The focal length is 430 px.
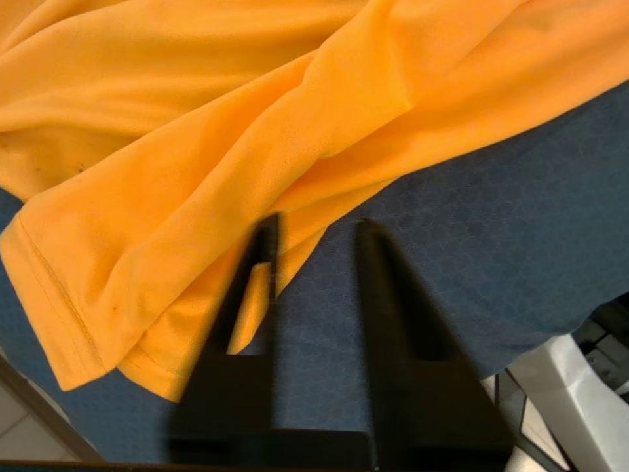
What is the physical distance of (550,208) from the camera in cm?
19.1

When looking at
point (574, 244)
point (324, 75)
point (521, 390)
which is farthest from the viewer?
point (521, 390)

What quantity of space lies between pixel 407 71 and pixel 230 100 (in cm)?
6.5

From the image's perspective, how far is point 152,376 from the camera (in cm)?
18.2

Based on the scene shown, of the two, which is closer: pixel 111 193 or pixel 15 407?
pixel 111 193

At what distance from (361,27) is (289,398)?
167mm

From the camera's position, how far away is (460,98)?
161mm

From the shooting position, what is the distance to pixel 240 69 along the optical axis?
0.574 feet

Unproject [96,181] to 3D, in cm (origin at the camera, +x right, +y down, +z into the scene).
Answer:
(-8.7, -2.2, 16.4)

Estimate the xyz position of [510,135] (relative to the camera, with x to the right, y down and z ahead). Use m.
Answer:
(0.071, -0.037, 0.163)

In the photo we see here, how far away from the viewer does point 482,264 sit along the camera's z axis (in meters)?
0.20

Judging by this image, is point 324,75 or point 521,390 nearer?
point 324,75

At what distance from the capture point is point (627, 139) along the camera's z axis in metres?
0.18

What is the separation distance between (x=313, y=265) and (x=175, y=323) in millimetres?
64

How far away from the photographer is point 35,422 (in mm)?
964

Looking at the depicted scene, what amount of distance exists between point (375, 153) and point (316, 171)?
0.02 m

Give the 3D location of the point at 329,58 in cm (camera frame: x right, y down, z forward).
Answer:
(0.4, -5.5, 13.5)

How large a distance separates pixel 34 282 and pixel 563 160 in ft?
0.75

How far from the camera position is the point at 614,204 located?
18.9 centimetres

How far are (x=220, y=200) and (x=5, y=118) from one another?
115 mm

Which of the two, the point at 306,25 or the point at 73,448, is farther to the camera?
the point at 73,448

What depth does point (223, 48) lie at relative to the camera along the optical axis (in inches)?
6.62

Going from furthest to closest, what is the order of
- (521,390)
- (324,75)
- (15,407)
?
(15,407)
(521,390)
(324,75)
